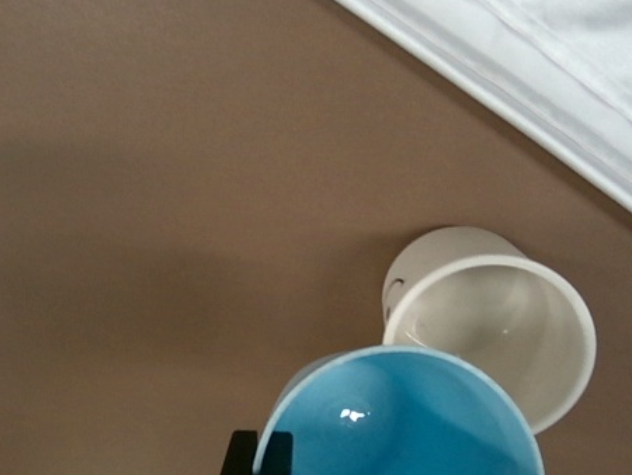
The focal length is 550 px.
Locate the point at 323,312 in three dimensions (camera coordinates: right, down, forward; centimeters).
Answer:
(0.5, 4.7, 33.8)

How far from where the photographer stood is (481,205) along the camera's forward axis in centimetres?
31.7

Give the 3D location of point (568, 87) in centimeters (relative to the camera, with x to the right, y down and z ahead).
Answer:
(13.3, -7.8, 29.6)

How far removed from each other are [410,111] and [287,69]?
0.072 m

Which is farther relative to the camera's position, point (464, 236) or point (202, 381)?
point (202, 381)

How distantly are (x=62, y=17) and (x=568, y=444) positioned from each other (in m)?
0.402

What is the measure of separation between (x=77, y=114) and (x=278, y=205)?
0.429 ft

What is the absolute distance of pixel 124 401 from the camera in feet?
1.190

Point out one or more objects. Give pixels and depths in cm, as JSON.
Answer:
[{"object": "brown table", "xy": [52, 211], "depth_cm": 33.6}, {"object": "cream-white cylindrical mug", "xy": [502, 330], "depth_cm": 33.2}]

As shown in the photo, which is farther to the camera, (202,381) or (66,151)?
(202,381)

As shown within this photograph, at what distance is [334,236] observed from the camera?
327mm

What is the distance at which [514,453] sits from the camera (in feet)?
0.522

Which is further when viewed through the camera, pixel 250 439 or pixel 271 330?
pixel 271 330

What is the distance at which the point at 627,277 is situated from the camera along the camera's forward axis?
12.63 inches

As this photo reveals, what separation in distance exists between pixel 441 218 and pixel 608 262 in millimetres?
100

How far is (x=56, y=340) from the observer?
356 millimetres

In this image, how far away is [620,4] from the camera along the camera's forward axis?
287 millimetres

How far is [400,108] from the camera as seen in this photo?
309 mm
